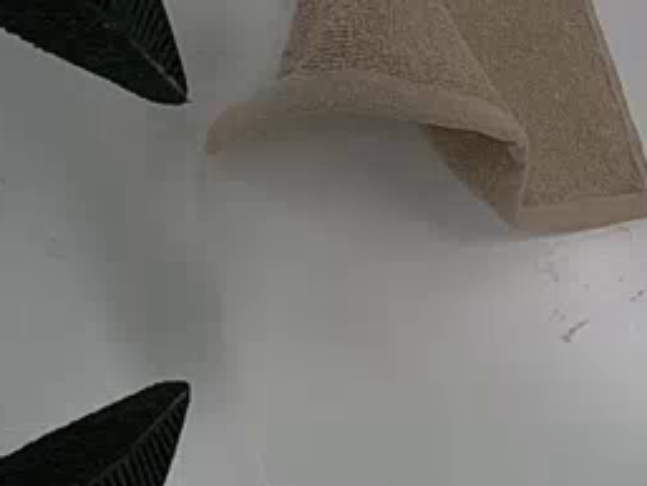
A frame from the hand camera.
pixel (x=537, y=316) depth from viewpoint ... 27.1 cm
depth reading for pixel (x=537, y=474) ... 25.3 cm
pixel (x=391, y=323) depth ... 25.7 cm
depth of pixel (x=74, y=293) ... 23.9 cm
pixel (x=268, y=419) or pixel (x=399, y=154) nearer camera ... Pixel (x=268, y=419)
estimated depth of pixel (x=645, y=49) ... 32.6 cm
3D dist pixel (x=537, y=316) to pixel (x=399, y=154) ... 11.0 cm
